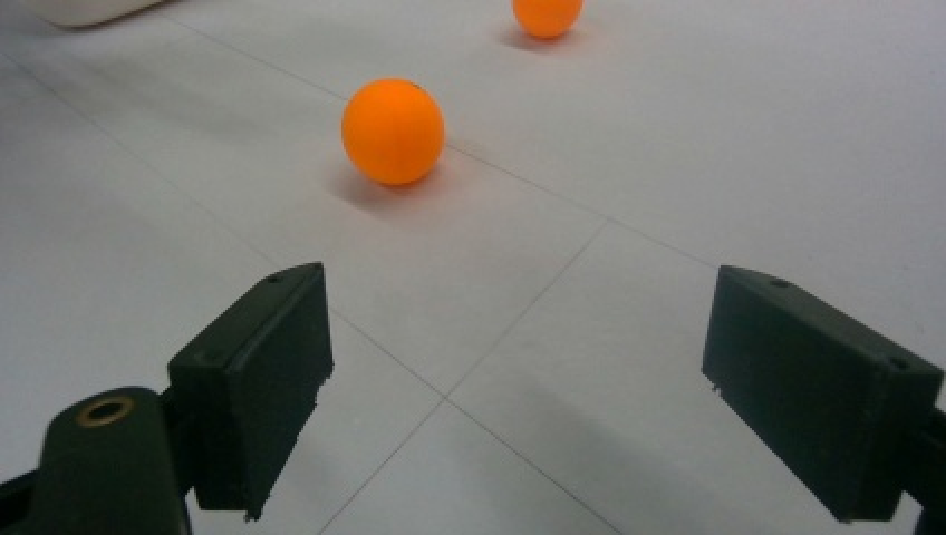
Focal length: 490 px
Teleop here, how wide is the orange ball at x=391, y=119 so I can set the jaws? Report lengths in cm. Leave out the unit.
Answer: 3.7
